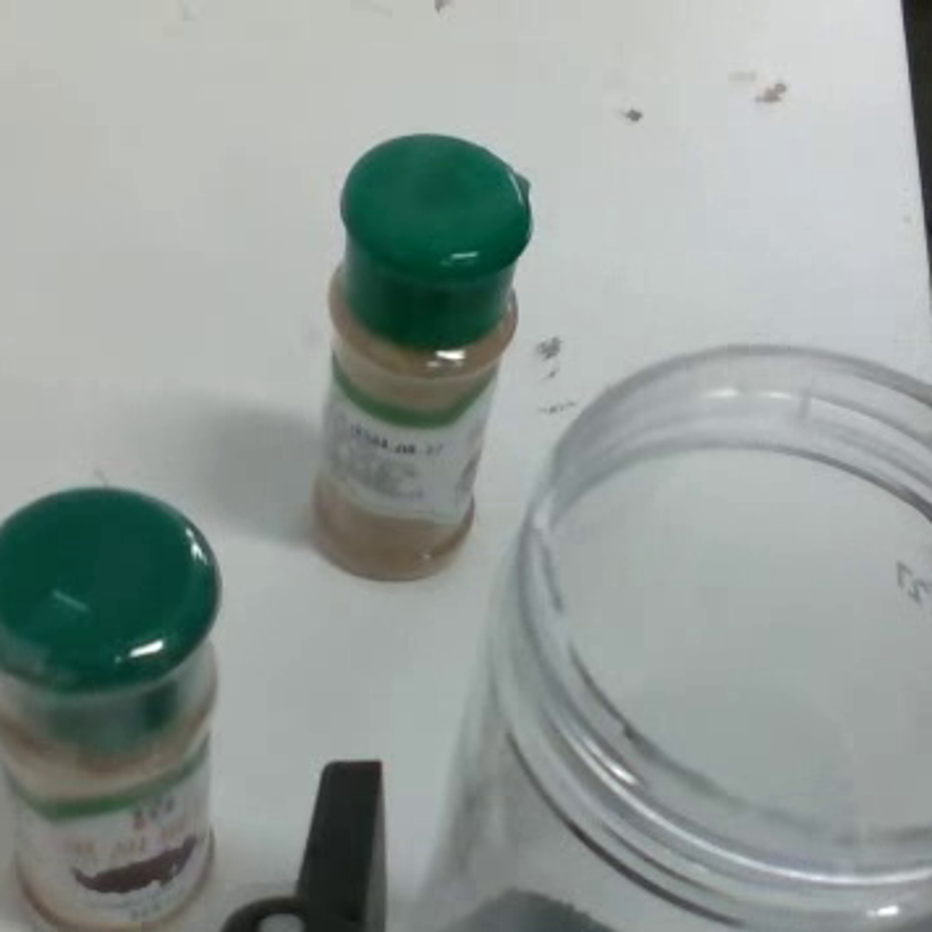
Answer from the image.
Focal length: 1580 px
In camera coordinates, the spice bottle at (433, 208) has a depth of 29.3 centimetres.
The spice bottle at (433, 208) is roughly 3.4 centimetres across.
